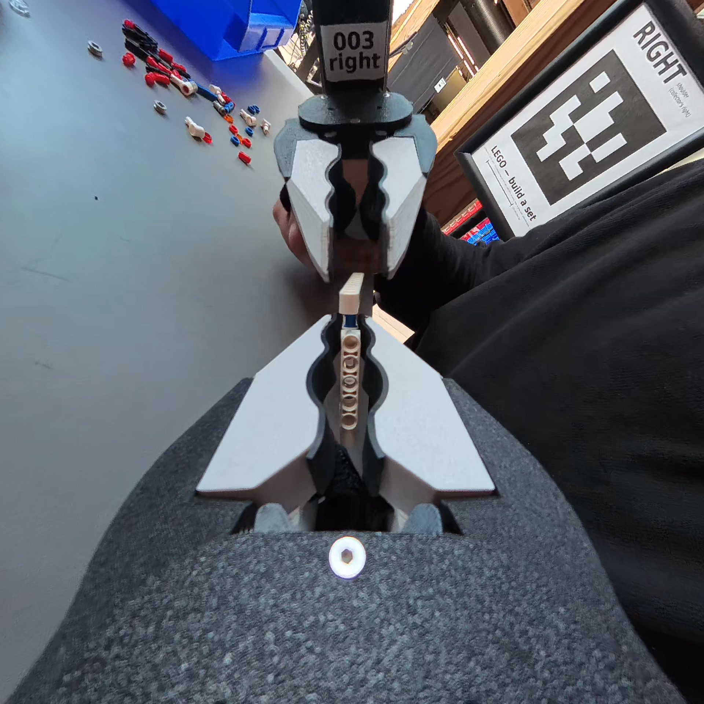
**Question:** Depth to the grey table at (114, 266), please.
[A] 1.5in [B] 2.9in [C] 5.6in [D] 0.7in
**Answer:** [C] 5.6in

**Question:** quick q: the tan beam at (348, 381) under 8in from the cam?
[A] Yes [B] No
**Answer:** [A] Yes

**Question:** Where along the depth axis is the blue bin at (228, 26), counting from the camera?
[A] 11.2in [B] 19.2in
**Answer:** [A] 11.2in

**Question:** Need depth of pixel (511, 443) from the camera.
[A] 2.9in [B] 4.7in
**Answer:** [A] 2.9in

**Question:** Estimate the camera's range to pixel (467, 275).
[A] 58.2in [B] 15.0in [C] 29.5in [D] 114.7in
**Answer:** [B] 15.0in

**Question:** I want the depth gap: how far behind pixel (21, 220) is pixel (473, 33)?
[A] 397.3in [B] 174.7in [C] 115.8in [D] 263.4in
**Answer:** [B] 174.7in

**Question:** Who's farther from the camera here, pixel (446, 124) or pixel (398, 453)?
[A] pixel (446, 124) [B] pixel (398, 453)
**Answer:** [A] pixel (446, 124)

